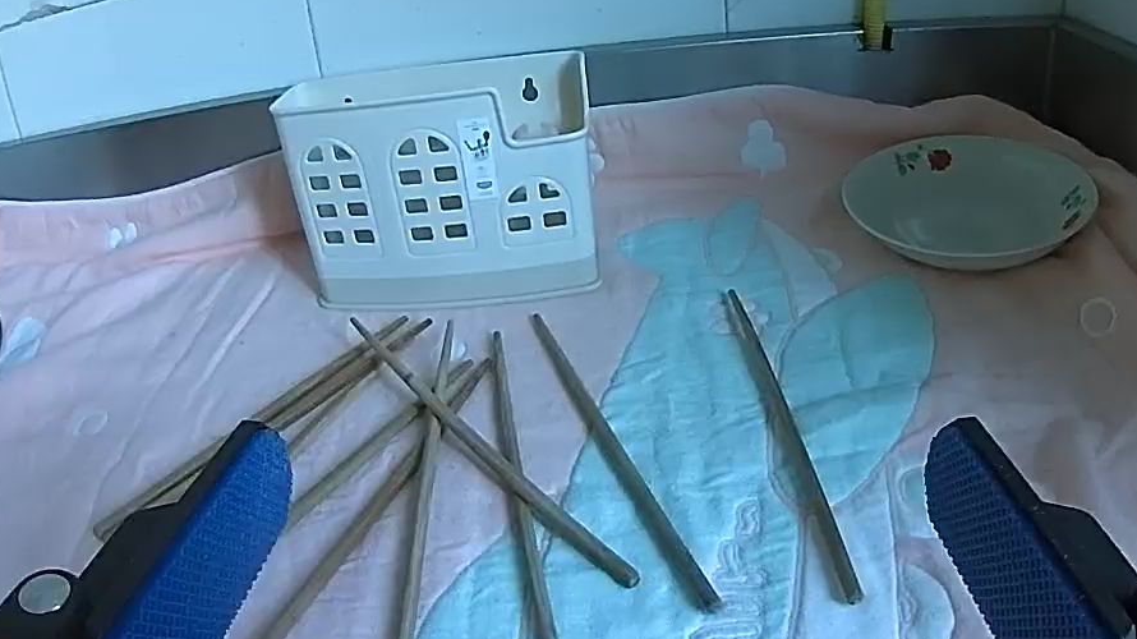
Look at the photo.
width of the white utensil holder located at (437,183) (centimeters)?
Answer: 18.9cm
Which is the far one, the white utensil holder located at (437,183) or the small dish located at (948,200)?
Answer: the small dish
